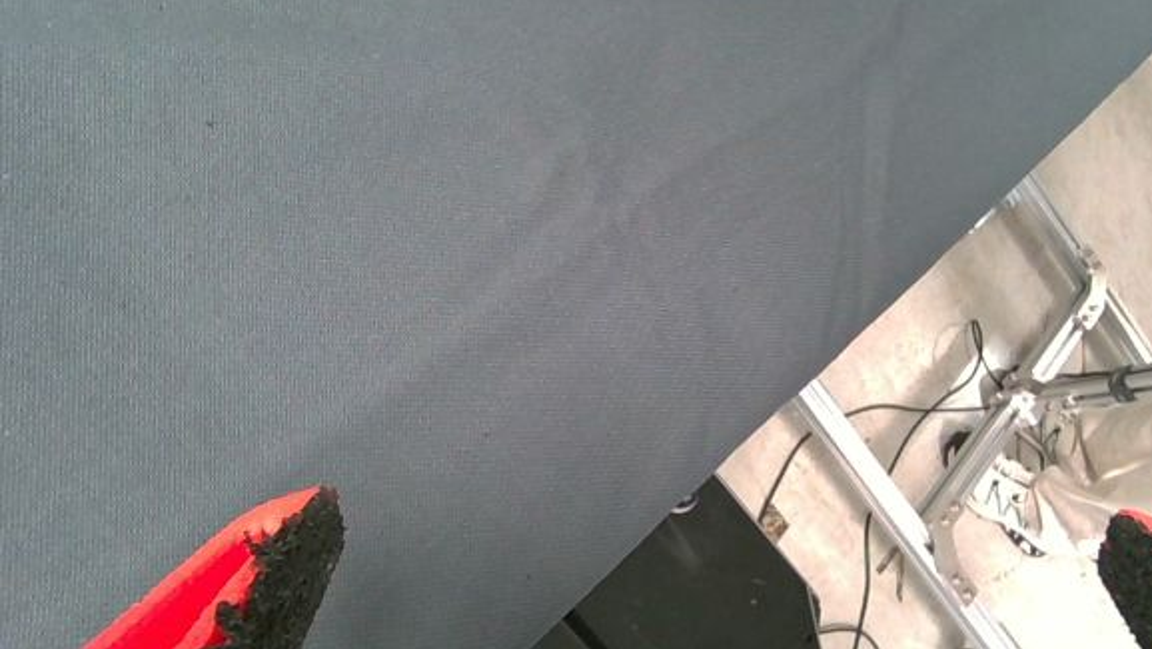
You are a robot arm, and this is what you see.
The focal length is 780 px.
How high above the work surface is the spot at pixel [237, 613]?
8.4 cm

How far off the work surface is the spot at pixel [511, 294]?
0.0 cm

